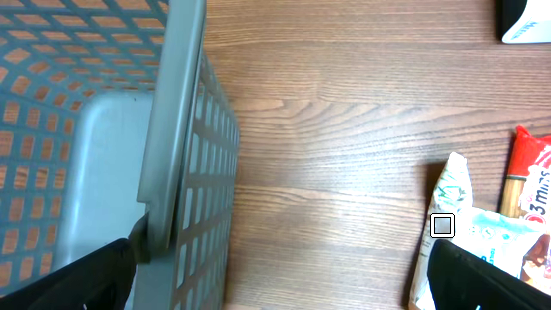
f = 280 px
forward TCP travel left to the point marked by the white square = 0.187 metres.
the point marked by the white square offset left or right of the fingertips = 0.196 metres to the right.
